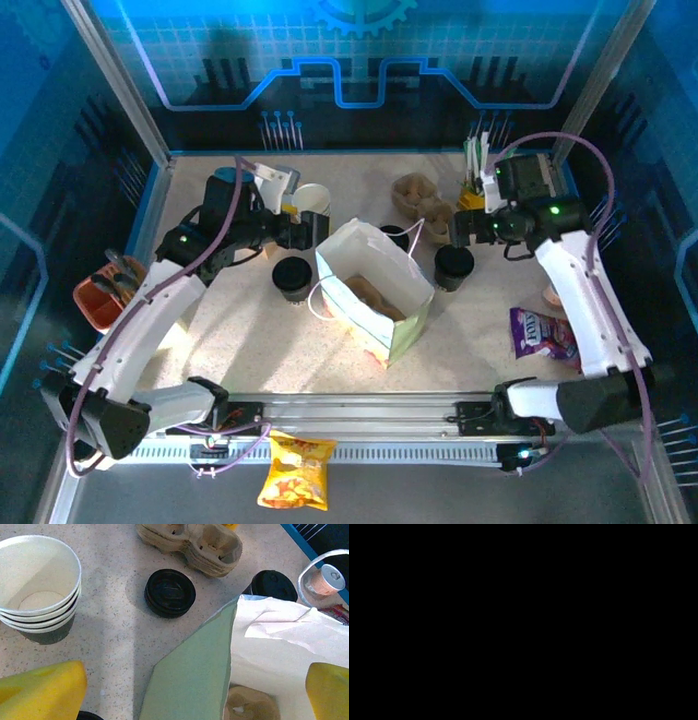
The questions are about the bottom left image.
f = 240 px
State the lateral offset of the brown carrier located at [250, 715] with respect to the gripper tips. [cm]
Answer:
9.4cm to the right.
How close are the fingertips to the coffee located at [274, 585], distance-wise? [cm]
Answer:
34.5cm.
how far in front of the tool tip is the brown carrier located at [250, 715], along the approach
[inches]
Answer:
7.5in.
